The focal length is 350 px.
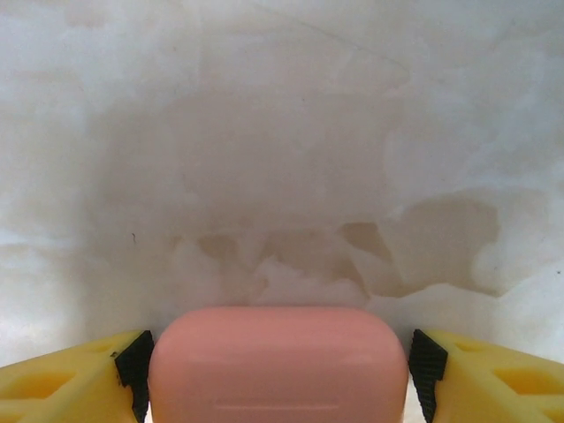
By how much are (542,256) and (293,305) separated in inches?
2.59

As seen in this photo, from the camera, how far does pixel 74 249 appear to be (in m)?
0.088

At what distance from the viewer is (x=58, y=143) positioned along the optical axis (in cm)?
8.3

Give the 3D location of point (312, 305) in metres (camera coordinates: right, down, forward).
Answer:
(0.008, 0.025, 0.091)

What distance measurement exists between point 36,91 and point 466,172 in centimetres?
10.4

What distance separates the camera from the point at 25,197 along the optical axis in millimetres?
85

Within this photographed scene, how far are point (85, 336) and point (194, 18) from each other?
0.085m

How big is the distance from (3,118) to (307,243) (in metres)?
0.079

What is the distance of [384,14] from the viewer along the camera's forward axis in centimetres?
7.8

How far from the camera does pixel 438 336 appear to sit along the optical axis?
3.27 inches

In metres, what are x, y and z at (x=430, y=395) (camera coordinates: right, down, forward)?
(0.036, 0.044, 0.082)

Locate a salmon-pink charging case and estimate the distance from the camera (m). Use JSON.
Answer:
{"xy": [278, 361], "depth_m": 0.072}

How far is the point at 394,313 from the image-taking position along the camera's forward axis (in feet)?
0.300

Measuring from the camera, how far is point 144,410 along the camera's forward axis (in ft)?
0.287

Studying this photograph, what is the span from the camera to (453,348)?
0.250ft
